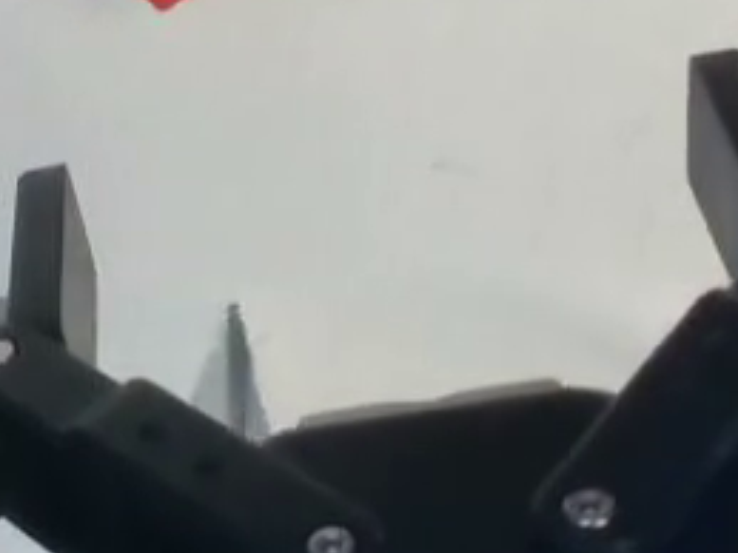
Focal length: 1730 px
Operator: the depth at the surface at (360, 337), in inches? A rough figure will do.
Robot: about 28 inches
Operator: Please tell me the depth of the surface at (434, 312) as seen from the camera. (Unit: inches) A rough figure will do.
Robot: about 28 inches
Operator: Camera-to-surface at (440, 121) range, in inches? A rough figure will do.
Robot: about 26 inches
Operator: Please determine how far apart the surface at (277, 263) and the surface at (434, 312) are. (Unit: inches) A rough figure will do.
Robot: about 3 inches
